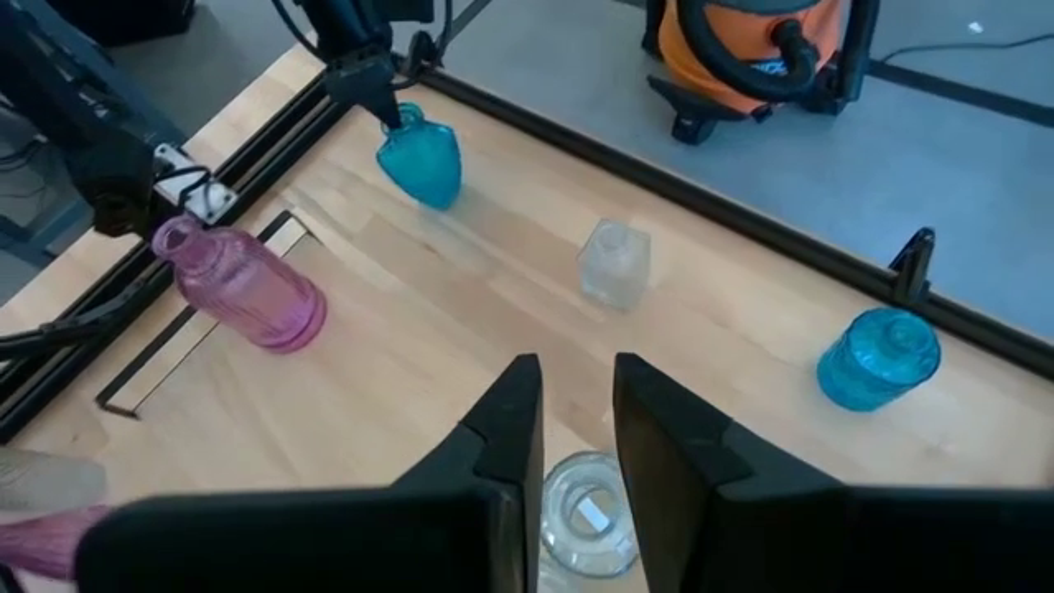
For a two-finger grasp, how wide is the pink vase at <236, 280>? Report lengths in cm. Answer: 5.9 centimeters
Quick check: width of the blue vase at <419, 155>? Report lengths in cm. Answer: 10.4 centimeters
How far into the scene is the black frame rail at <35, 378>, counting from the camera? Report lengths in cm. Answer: 60.9 centimeters
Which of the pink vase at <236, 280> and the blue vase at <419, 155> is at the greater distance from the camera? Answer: the blue vase
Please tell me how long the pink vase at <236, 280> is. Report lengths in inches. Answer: 5.1 inches
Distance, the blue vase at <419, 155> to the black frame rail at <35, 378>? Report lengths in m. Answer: 0.512 meters
